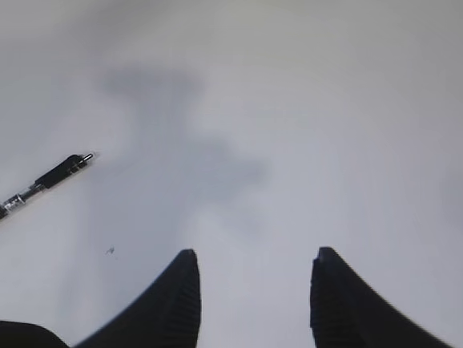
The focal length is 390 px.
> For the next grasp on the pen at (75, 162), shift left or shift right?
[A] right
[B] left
[B]
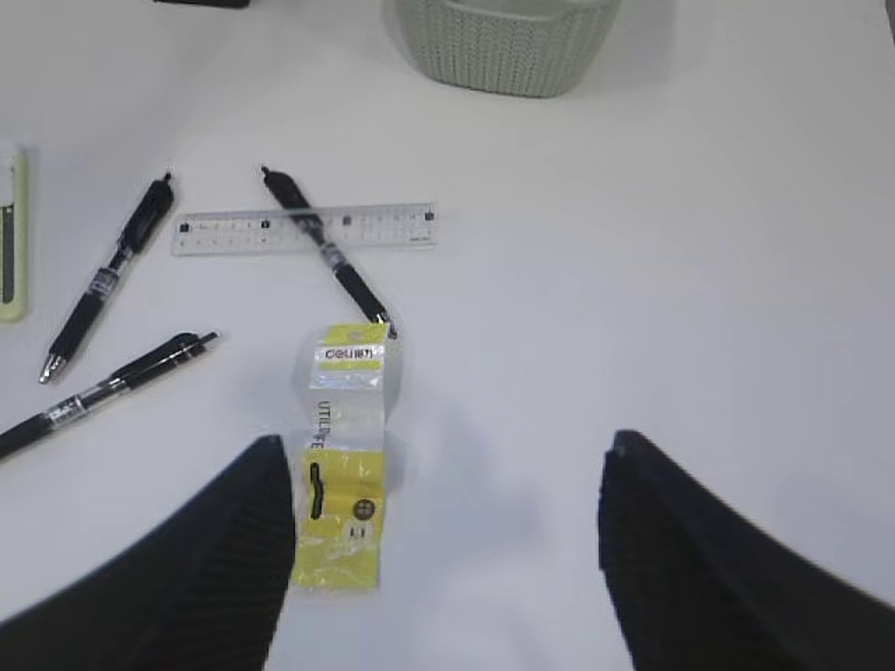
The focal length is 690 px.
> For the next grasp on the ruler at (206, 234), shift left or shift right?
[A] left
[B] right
[A]
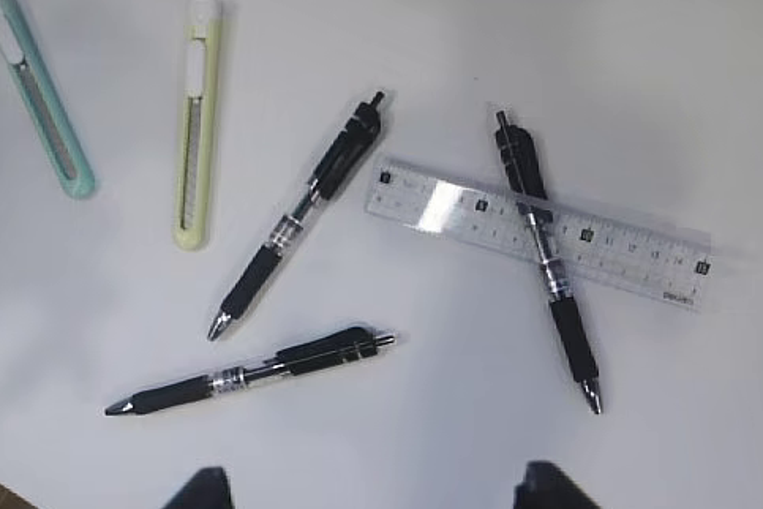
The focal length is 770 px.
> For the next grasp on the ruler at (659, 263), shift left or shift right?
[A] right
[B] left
[A]
